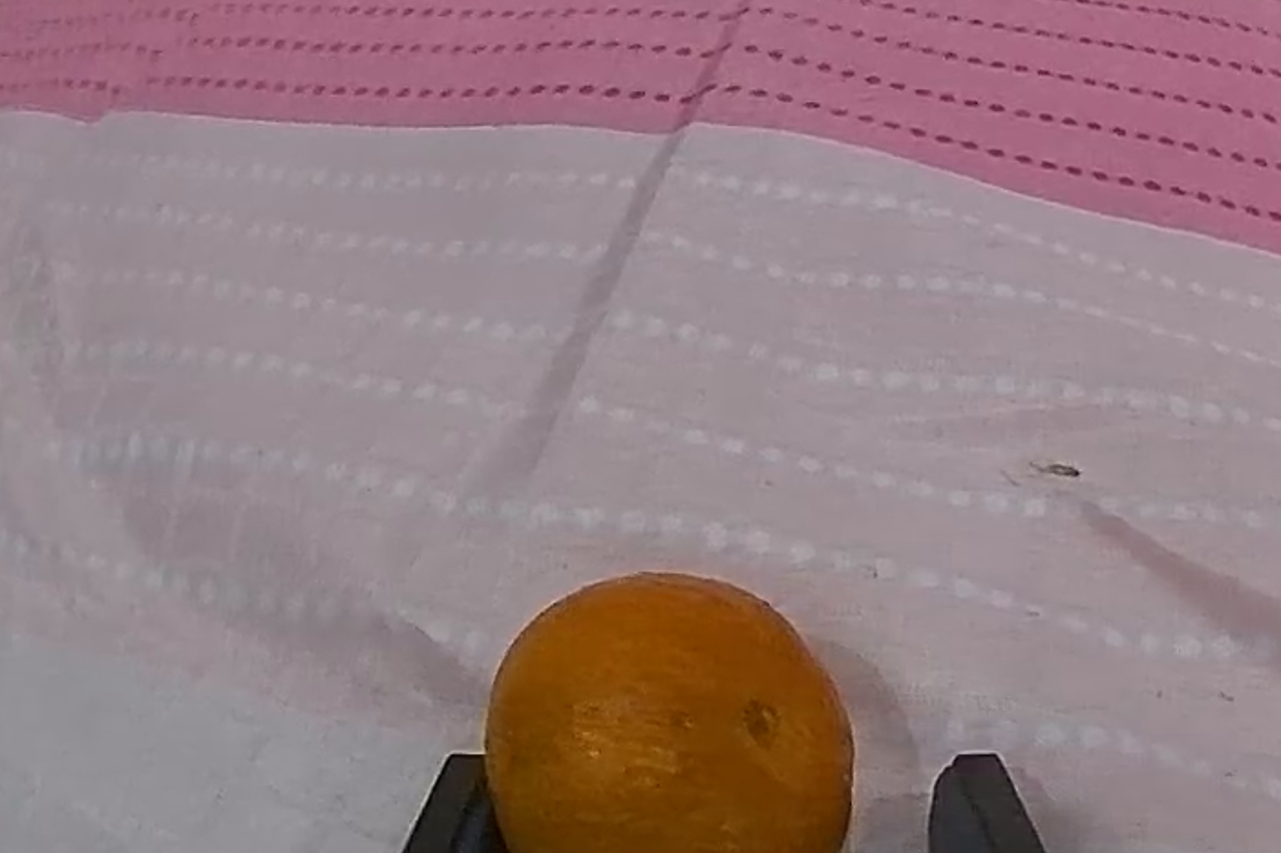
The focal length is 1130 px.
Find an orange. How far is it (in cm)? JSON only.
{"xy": [666, 727], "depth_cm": 10.2}
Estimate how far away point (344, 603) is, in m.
0.143
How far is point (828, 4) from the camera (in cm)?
24.7
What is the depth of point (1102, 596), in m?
0.143
